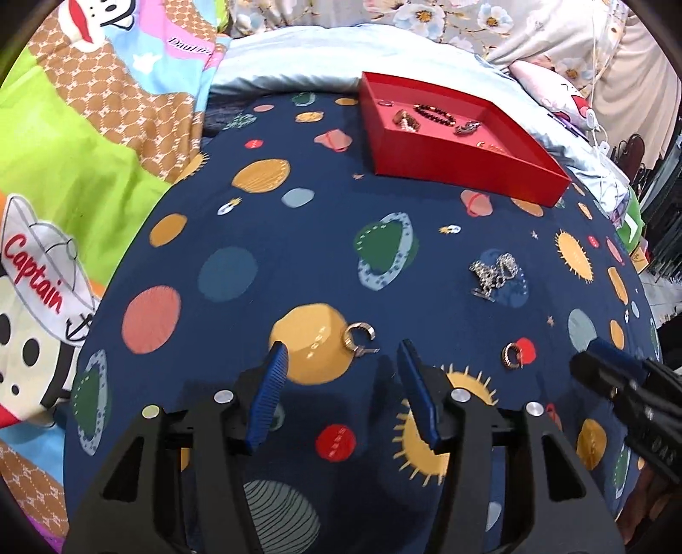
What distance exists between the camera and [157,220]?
0.594 feet

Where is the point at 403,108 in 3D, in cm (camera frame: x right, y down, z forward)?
(9.9, -26.6, 34.4)

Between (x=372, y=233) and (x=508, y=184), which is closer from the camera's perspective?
(x=372, y=233)

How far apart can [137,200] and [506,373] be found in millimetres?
375

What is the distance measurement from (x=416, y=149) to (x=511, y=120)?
0.266m

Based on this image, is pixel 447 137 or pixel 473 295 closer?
pixel 473 295

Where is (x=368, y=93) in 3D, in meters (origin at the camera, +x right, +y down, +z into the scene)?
(0.033, -0.220, 0.258)

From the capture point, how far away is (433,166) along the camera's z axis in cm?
21.7

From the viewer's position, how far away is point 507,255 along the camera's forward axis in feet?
0.625

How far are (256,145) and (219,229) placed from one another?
0.129 m

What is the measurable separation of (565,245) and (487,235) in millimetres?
124

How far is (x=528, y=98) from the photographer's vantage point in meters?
0.631

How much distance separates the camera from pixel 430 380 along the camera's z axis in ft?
0.283

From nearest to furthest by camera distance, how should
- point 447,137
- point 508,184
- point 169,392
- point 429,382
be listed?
point 429,382 → point 169,392 → point 508,184 → point 447,137

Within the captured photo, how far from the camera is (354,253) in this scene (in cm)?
17.7

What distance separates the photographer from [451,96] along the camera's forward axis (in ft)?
1.114

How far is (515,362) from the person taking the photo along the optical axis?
141 millimetres

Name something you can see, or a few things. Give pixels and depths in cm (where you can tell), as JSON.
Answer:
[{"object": "pink plush", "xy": [550, 85]}, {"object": "gold hoop earring", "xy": [360, 337]}, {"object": "silver chain", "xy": [495, 273]}, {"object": "red tray", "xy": [465, 164], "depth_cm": 21.1}]
